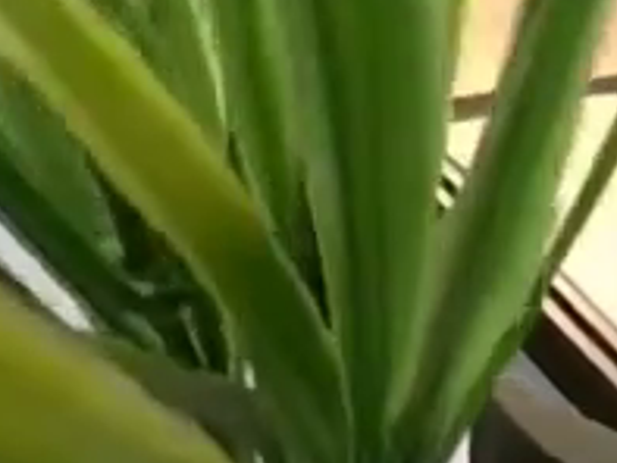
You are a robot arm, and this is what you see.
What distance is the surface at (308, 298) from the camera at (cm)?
8.8 cm.

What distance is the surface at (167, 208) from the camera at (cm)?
8.0 cm.

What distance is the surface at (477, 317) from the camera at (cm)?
9.2 cm.

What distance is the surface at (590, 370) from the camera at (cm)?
34.4 cm.

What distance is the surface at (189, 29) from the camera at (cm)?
9.1 cm.

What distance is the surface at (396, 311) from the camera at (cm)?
8.8 cm.

